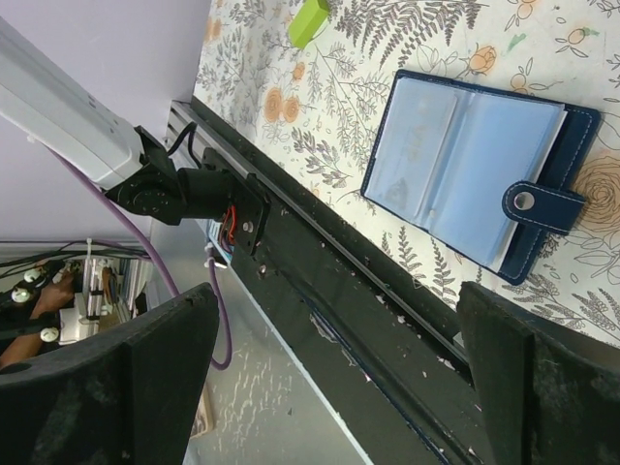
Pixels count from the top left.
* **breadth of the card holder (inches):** 4.0
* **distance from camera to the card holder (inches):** 11.4
